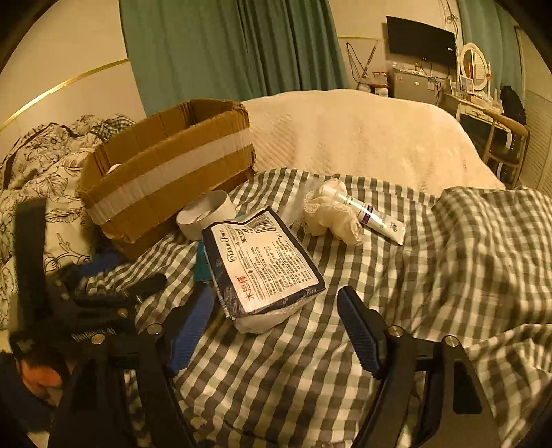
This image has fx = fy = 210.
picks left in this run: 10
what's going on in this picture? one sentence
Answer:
A black gripper is held over a bed with checkered bedding, where a dark-edged packet with a white label lies near a cardboard box, a roll of tape, a crumpled plastic bag and a white tube.
The cream scrunchie at (331, 214) is how far from the camera? Answer in mm. Answer in JSON.
Answer:
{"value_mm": 216}
Calculate the distance from the box at (166, 162) to the point at (266, 262). Answer in mm. Answer in JSON.
Answer:
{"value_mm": 187}
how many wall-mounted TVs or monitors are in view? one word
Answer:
One
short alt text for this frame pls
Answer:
Gripper over packet on checkered bedding
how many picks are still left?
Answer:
10 picks
Quick one: depth of the point at (236, 240)? Answer in mm. Answer in JSON.
Answer:
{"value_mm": 192}
Estimate how far from the lens the white tube at (373, 214) is. Answer in mm. Answer in JSON.
Answer:
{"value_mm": 230}
